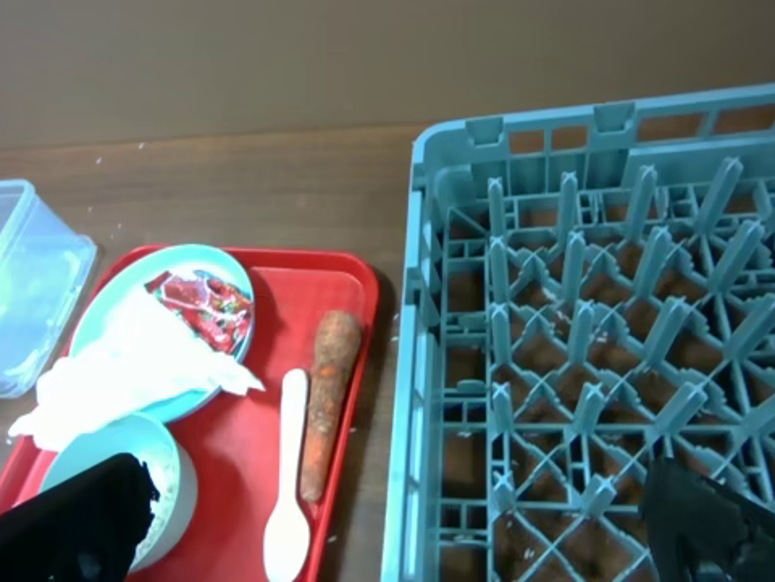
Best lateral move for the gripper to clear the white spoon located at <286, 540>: right.
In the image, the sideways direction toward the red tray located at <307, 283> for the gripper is left.
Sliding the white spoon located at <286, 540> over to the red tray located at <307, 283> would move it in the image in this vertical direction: up.
